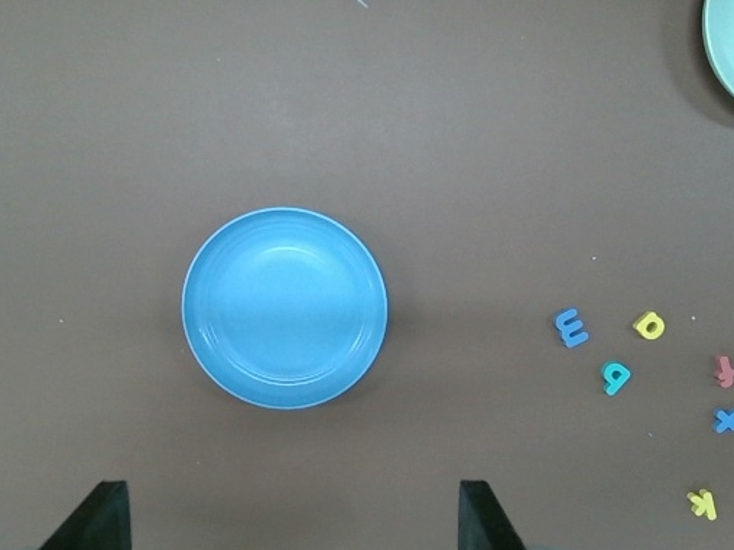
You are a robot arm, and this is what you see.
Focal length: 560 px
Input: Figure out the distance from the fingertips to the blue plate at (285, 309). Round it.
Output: 0.40 m.
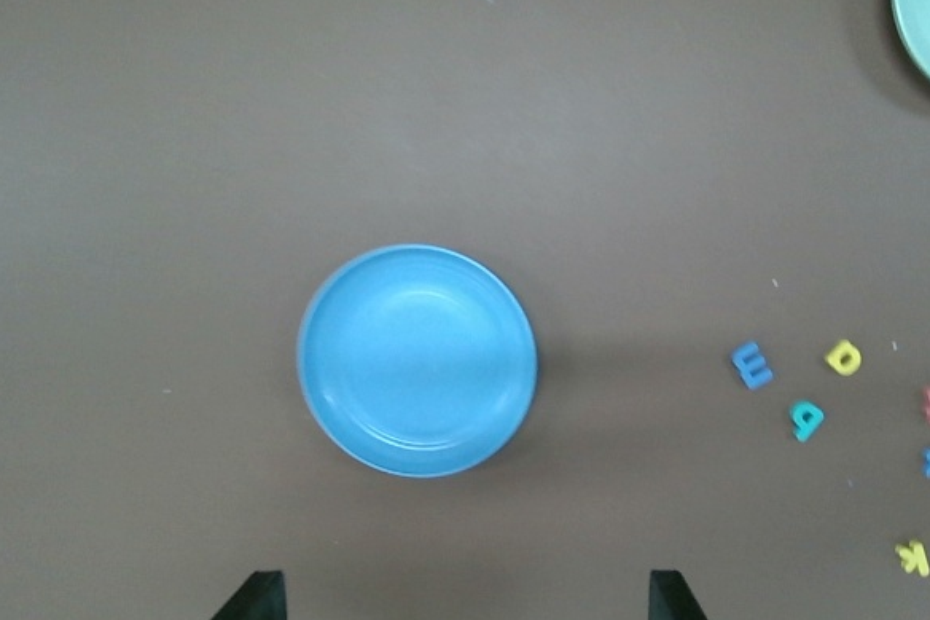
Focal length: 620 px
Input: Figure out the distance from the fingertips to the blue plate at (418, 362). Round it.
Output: 0.38 m.
